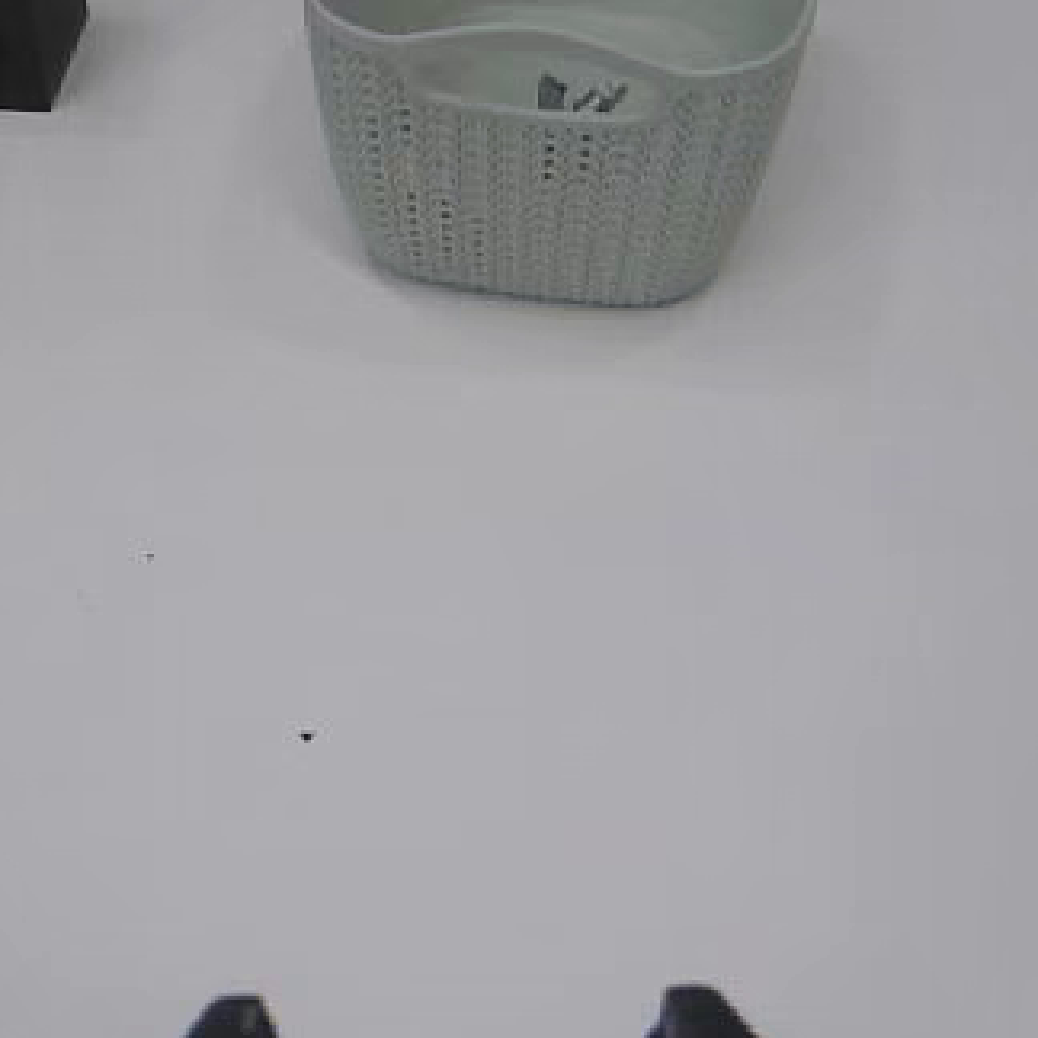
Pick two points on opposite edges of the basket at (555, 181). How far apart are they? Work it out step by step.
Physical span ≈ 13.5 cm
Opposite edges: (328, 153), (770, 153)
Apparent span = 770 − 328 = 442 px
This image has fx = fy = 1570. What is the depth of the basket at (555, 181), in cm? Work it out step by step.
Depth = focal length × physical span / apparent span = 1570 × 13.5 / 442 = 48.0 cm
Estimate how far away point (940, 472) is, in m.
0.48
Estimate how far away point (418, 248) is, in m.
0.51
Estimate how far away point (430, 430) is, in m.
0.48
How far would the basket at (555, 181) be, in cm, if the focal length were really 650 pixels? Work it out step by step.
Depth = focal length × physical span / apparent span = 650 × 13.5 / 442 = 19.9 cm
